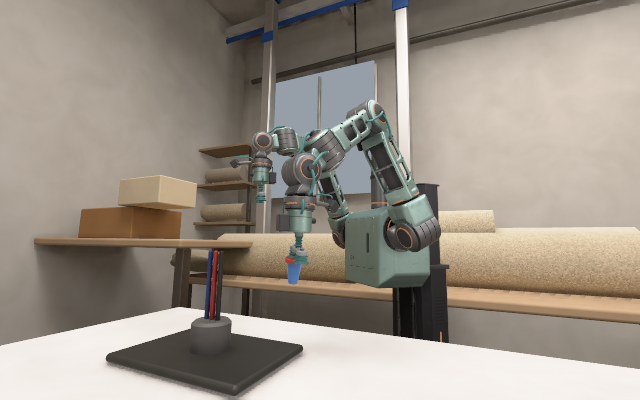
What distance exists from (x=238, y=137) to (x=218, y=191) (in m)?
0.89

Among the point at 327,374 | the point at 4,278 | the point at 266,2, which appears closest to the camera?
the point at 327,374

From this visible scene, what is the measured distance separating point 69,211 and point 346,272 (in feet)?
7.91

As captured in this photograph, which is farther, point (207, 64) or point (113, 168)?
point (207, 64)

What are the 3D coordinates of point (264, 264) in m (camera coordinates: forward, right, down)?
(2.085, -0.376, 0.437)

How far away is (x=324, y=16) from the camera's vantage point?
13.434ft

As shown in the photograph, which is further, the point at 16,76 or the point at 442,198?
the point at 442,198

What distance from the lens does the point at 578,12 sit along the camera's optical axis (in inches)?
114.42

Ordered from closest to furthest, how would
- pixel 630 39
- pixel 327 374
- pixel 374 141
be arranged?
pixel 327 374 < pixel 374 141 < pixel 630 39

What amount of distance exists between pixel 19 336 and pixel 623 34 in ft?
17.65

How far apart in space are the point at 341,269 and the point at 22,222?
7.379 ft

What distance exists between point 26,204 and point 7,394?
2.44 meters

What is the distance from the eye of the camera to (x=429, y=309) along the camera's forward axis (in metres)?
1.06

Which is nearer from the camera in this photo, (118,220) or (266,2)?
(118,220)

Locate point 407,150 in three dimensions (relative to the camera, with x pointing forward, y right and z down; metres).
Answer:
(2.830, 0.804, -0.455)

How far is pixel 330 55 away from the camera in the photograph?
3.97m

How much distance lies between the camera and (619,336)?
8.155 feet

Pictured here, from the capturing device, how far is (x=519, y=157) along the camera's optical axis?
2945 mm

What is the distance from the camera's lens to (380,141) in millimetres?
857

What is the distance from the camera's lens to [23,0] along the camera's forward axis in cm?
221.7

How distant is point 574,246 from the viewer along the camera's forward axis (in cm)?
155.2

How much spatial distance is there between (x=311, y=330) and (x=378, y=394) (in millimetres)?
329

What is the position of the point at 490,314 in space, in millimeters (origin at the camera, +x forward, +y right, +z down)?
(2870, 1589, 1067)
